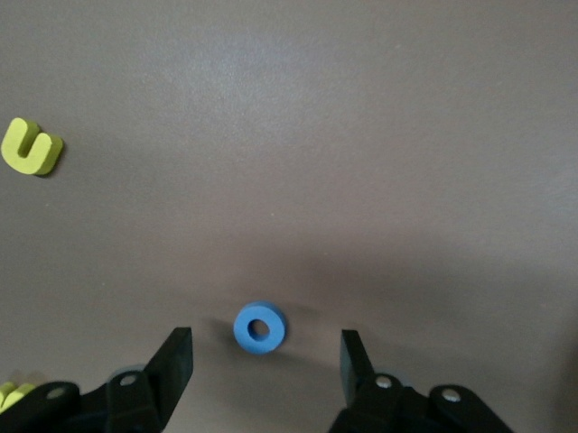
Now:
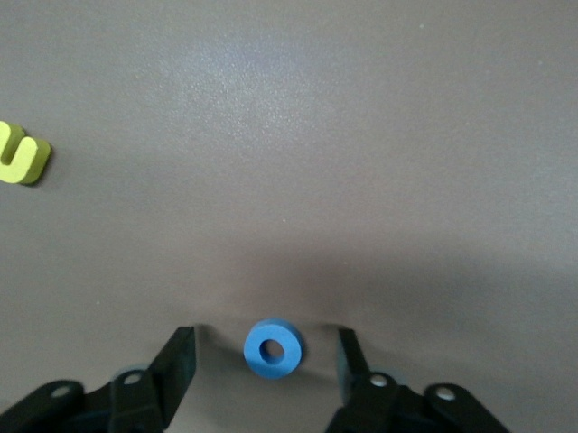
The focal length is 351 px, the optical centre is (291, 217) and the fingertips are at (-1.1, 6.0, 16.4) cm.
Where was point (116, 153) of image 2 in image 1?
[122, 150]
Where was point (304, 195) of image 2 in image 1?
[291, 192]
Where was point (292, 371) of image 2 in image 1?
[275, 347]
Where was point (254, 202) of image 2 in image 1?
[246, 197]
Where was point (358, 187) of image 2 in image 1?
[338, 186]
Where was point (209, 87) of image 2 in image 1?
[209, 93]
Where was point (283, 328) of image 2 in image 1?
[268, 310]
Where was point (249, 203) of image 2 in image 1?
[242, 198]
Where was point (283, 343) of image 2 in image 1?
[268, 323]
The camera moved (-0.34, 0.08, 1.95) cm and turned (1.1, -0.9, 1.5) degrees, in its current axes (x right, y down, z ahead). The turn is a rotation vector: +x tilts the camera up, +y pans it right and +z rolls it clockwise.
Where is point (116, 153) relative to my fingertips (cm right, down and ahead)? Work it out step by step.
In image 1: (122, 150)
Lens distortion: small
With the camera's turn undone = (122, 150) rotated by (-1.1, 0.9, -1.5) degrees = (128, 162)
Parallax in x = 128 - 116 = 12 px
Pixels from centre = 128 - 291 = -163 px
Depth = (focal length * move right - pixels from centre * move ahead) / parallax = (351 * (-0.34) - (-163) * 1.95) / 12 = (-119.34 - (-317.85)) / 12 = 198.51 / 12 = 16.5 cm
Right of the camera = (x - centre x) * depth / focal length = (116 - 291) * 16.5 / 351 = -8.2 cm
Down from the camera = (y - centre y) * depth / focal length = (153 - 217) * 16.5 / 351 = -3.0 cm
Offset = (right, down, depth) - fingertips = (-8.2, -3.0, 16.5) - (-1.1, 6.0, 16.4) = (-7.1, -9.0, 0.1) cm
Between the fingers? no
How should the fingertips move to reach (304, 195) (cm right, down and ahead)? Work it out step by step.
In image 1: (291, 192)
Lens distortion: small
With the camera's turn undone = (291, 192) rotated by (-1.1, 0.9, -1.5) degrees = (296, 199)
Parallax in x = 296 - 304 = -8 px, too small to triangulate
Depth: about 15.2 cm
Right of the camera = (x - centre x) * depth / focal length = (304 - 291) * 15.2 / 351 = 0.6 cm
Down from the camera = (y - centre y) * depth / focal length = (195 - 217) * 15.2 / 351 = -1.0 cm
Offset = (right, down, depth) - fingertips = (0.6, -1.0, 15.2) - (-1.1, 6.0, 16.4) = (1.7, -7.0, -1.2) cm
Between the fingers? no
